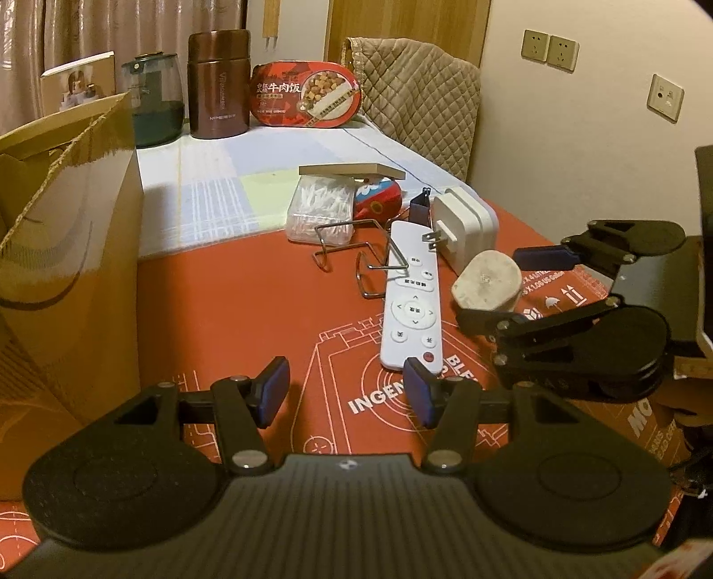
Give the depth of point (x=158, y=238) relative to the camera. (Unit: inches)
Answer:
11
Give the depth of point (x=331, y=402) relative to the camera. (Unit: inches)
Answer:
7
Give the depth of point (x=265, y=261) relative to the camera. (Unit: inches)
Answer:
10
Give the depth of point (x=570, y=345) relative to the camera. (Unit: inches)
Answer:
5
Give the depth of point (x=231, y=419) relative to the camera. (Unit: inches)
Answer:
3
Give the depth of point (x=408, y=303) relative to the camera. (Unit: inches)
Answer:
9
